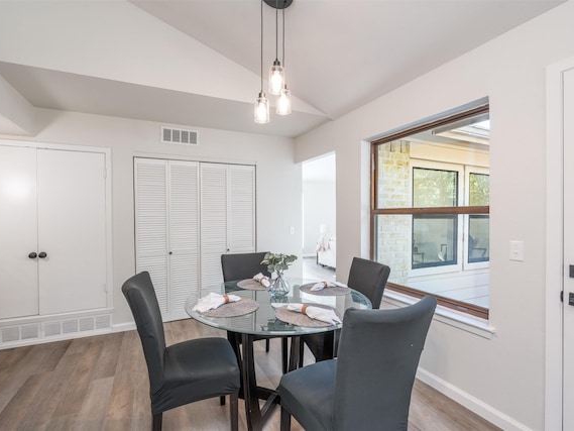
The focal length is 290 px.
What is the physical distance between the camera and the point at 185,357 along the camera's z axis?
167cm

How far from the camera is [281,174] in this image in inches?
164

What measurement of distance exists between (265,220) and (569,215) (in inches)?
121

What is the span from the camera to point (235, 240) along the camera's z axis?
388cm

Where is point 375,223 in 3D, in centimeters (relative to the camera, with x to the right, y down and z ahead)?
(91, 8, 302)

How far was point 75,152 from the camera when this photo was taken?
304cm

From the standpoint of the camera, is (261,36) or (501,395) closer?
(501,395)

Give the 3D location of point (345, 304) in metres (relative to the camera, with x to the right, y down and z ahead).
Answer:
(0.38, 0.59, 1.92)

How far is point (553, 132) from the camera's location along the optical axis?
160 cm

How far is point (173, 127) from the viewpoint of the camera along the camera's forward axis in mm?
3495

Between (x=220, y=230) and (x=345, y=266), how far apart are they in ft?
5.50

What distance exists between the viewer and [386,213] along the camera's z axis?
288cm

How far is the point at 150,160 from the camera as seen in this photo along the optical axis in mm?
3391

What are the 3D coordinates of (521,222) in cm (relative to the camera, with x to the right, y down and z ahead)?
(138, 4, 176)

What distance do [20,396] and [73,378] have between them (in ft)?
1.06

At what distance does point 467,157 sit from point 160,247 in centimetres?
327

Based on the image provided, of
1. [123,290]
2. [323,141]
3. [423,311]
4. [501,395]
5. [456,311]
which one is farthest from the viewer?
[323,141]

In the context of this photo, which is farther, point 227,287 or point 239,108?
point 239,108

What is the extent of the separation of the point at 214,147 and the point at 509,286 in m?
3.29

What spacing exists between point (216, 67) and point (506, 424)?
3.52m

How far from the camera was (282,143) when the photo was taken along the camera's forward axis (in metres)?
4.18

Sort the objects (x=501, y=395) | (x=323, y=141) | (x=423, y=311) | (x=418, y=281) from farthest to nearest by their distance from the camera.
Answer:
(x=323, y=141)
(x=418, y=281)
(x=501, y=395)
(x=423, y=311)
